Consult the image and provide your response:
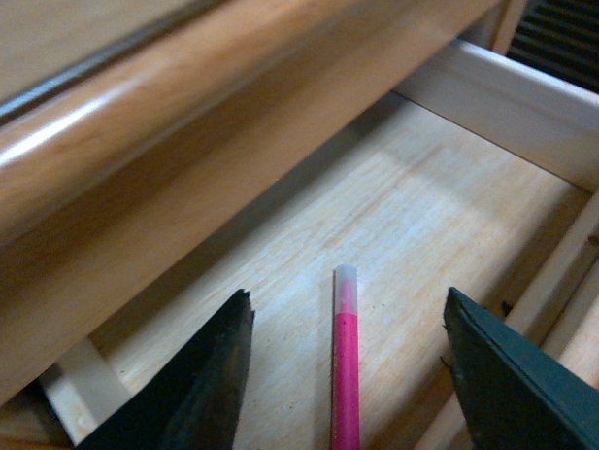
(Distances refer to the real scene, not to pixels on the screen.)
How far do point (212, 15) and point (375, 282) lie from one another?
214mm

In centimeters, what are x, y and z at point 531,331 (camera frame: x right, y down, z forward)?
(11.0, 5.1, 18.1)

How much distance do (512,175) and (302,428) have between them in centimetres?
25.3

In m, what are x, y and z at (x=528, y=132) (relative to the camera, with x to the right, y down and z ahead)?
(0.181, -0.073, 0.303)

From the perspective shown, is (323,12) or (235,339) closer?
(235,339)

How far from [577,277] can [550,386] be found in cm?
15.6

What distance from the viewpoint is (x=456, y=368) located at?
90mm

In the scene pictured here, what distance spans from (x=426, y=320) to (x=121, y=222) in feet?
0.674

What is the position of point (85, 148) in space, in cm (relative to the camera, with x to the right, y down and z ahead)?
(-5.0, -1.8, 9.1)

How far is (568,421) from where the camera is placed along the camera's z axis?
0.060 meters

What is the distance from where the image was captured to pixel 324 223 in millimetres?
312

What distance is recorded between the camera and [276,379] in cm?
24.7

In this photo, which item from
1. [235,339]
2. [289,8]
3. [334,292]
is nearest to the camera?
[235,339]

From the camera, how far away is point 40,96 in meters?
0.091

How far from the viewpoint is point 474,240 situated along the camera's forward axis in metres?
0.288

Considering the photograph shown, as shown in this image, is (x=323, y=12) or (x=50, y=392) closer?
(x=323, y=12)

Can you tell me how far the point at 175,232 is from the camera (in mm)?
154

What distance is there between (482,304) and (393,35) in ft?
0.596

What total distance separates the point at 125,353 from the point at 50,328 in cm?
13.6

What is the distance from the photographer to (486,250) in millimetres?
283

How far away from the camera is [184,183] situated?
0.140 meters

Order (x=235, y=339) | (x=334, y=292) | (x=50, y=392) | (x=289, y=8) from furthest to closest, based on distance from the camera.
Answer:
1. (x=334, y=292)
2. (x=50, y=392)
3. (x=289, y=8)
4. (x=235, y=339)

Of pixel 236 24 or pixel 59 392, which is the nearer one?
pixel 236 24
